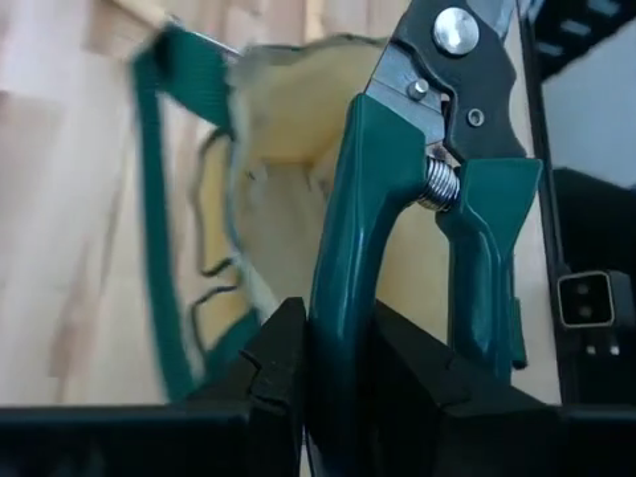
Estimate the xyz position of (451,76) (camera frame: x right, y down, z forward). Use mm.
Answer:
(31, -38, 101)

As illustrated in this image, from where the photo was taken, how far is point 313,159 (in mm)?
303

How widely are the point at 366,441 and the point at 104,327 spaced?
0.219 metres

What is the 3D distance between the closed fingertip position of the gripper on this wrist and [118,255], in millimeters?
206

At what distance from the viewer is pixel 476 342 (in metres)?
0.096

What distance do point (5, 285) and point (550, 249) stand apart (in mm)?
429

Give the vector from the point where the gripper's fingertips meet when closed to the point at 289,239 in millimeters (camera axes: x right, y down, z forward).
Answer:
(-25, -20, 201)

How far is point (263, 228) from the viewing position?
12.13 inches

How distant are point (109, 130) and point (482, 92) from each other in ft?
0.853

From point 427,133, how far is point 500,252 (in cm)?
3.2

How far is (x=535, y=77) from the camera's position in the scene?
1.526 feet

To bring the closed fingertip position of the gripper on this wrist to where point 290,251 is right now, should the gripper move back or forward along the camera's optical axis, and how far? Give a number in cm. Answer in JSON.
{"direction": "forward", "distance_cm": 19.8}

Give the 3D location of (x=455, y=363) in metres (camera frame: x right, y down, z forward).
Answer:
(0.023, 0.021, 0.072)

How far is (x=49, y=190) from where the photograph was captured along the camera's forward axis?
26.2 cm

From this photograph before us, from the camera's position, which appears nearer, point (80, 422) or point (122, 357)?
point (80, 422)

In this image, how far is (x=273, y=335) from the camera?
82 mm

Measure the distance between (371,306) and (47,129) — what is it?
0.274 m

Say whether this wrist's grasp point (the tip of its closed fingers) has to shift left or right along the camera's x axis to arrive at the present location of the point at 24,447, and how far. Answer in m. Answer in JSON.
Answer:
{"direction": "left", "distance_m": 0.029}

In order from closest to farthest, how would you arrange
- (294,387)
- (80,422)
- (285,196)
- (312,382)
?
(80,422)
(294,387)
(312,382)
(285,196)

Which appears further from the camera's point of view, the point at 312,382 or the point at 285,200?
the point at 285,200

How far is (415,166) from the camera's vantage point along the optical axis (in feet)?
0.320

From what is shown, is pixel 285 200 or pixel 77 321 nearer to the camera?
pixel 77 321

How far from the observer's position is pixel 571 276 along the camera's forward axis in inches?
14.66

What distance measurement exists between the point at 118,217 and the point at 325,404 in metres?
0.235

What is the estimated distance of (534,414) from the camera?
4.0 centimetres

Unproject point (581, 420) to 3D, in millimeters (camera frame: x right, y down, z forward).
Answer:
(22, 15, 37)

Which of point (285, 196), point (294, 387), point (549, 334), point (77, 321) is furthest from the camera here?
point (549, 334)
